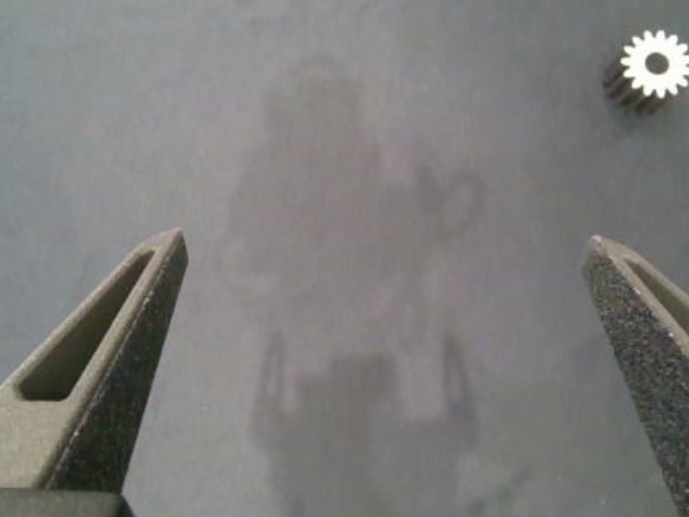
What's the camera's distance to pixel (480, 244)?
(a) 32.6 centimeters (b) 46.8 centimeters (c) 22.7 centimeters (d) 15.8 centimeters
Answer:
a
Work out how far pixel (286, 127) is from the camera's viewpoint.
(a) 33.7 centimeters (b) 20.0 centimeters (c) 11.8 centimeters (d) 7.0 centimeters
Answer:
a
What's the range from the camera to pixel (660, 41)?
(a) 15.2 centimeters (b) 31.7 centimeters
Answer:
b
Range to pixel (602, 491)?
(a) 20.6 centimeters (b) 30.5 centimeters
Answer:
b
